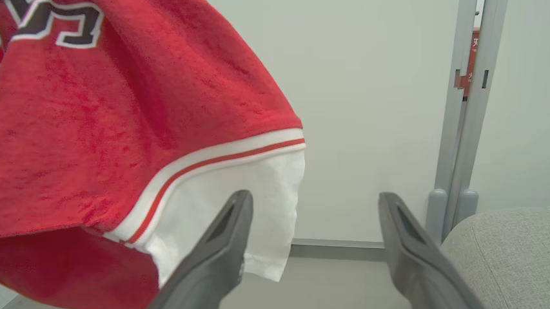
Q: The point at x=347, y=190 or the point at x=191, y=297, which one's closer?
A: The point at x=191, y=297 is closer.
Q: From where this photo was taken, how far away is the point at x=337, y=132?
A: Its depth is about 694 mm.
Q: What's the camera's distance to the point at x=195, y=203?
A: The depth is 182 mm.
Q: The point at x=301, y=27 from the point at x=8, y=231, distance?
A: roughly 590 mm
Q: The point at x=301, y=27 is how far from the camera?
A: That's 634 mm.
